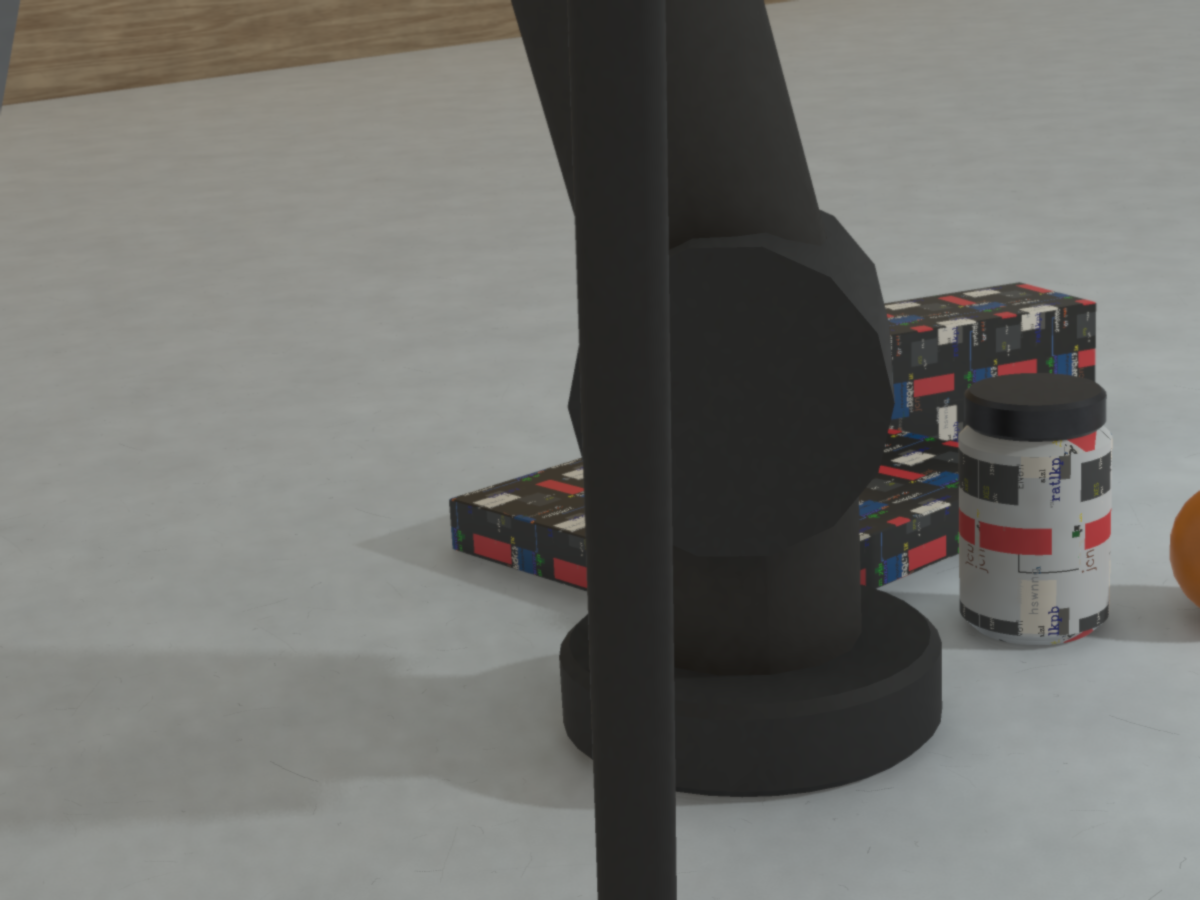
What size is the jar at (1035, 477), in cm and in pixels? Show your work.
True span ≈ 11.2 cm
Endpoints: (1035, 373), (1035, 644)
Span in pixels = 644 - 373 = 271 px
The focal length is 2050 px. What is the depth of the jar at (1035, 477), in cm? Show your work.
Distance from the camera = focal length × true span / span in pixels = 2050 × 11.2 / 271 = 84.7 cm
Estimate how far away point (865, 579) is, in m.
0.907
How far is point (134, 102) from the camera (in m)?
3.178
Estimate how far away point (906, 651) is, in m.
0.749
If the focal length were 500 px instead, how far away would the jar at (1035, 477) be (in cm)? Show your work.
Distance from the camera = focal length × true span / span in pixels = 500 × 11.2 / 271 = 20.7 cm
